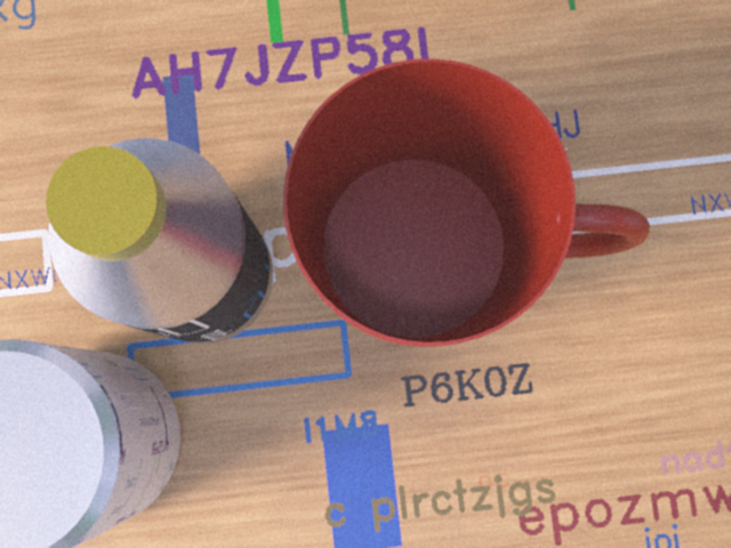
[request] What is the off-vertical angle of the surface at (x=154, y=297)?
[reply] Around 28 degrees.
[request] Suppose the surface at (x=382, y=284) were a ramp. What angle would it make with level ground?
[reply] Around 0 degrees.
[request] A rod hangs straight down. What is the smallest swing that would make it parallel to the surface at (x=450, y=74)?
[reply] Around 2 degrees.
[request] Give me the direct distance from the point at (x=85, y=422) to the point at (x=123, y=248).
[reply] Around 7.7 cm.
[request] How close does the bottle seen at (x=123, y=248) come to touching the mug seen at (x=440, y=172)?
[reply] Around 1.4 cm.
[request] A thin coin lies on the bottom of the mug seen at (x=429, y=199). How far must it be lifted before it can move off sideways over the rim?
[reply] Around 10.5 cm.
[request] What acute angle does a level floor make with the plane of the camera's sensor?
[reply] Around 7 degrees.
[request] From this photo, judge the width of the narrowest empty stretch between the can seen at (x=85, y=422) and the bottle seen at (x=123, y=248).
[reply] Around 1.7 cm.
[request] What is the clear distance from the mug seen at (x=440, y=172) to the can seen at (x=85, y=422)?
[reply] Around 7.5 cm.
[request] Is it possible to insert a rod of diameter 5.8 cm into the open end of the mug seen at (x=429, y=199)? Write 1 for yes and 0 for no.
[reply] 1
